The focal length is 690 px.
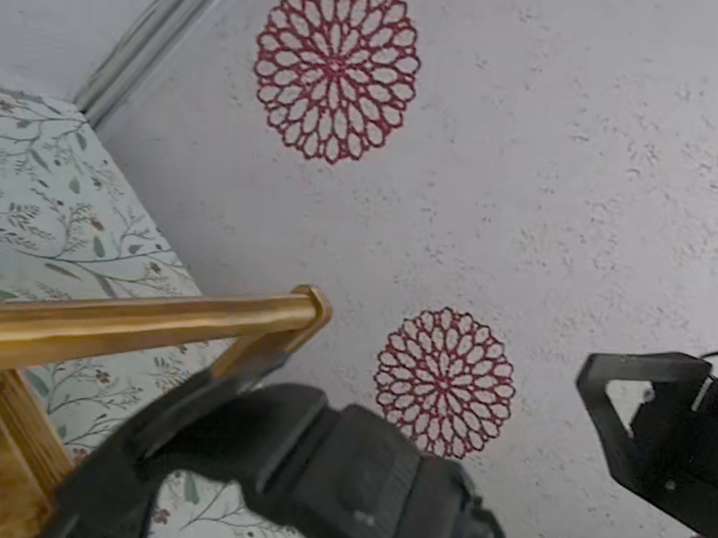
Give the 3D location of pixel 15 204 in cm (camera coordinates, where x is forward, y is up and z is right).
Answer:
(66.3, 5.1, -31.1)

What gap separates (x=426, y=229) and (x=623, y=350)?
259mm

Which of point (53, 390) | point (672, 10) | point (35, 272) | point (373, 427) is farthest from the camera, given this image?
point (672, 10)

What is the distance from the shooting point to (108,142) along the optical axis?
94.6 centimetres

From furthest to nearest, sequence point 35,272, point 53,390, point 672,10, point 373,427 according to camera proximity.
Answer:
point 672,10 > point 35,272 > point 53,390 > point 373,427

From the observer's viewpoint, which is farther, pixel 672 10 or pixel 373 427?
pixel 672 10

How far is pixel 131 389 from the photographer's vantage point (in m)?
0.612

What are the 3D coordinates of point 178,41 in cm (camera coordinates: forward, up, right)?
(88.6, 25.5, -21.6)

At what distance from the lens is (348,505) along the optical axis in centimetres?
8.4

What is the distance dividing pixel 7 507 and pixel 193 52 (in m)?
0.601

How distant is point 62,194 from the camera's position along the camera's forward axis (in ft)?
2.402

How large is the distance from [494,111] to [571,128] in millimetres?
87

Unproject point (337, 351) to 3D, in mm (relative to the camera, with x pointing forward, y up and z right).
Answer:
(853, -100, -26)

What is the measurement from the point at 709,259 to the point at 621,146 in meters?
0.147

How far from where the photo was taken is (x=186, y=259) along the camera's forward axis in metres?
0.920

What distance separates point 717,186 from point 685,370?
0.478m

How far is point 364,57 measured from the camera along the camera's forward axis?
82.7cm

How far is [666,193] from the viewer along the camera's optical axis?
71.6 centimetres

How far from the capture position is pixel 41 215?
68.2 cm

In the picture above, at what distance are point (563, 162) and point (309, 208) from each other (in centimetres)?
30.6

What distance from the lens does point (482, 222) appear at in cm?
78.7

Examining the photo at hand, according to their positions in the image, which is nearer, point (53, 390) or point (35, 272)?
point (53, 390)
